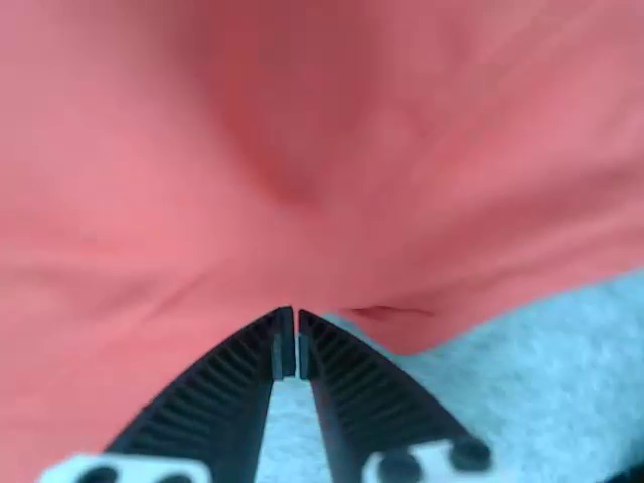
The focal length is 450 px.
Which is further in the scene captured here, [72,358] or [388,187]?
[72,358]

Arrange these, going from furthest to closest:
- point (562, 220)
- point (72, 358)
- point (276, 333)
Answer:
point (72, 358) → point (562, 220) → point (276, 333)

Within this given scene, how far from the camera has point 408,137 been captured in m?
0.154

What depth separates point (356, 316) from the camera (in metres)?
0.187

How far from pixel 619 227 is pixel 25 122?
0.699 ft

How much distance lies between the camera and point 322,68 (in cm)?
14.4

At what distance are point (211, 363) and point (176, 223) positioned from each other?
0.244 ft

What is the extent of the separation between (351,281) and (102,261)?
9.5 cm

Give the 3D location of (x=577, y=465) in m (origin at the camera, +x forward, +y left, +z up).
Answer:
(0.235, -0.133, -0.116)

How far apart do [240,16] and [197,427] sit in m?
0.114

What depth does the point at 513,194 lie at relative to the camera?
16.5 centimetres

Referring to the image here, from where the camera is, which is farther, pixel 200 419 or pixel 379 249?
pixel 379 249

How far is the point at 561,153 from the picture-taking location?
0.520 ft

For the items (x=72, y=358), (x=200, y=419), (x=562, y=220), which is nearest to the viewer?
(x=200, y=419)

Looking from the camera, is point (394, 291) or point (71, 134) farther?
point (394, 291)

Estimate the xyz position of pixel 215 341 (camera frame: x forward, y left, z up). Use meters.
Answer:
(0.190, 0.044, -0.042)

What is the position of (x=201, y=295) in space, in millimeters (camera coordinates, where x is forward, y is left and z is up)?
(179, 47, -21)

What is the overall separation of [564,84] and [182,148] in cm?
12.7

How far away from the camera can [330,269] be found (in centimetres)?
17.6

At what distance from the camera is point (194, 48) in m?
0.141

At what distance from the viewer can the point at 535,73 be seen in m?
0.147

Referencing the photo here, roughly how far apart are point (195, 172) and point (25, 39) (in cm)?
6.3

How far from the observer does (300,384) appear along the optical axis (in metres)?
0.203
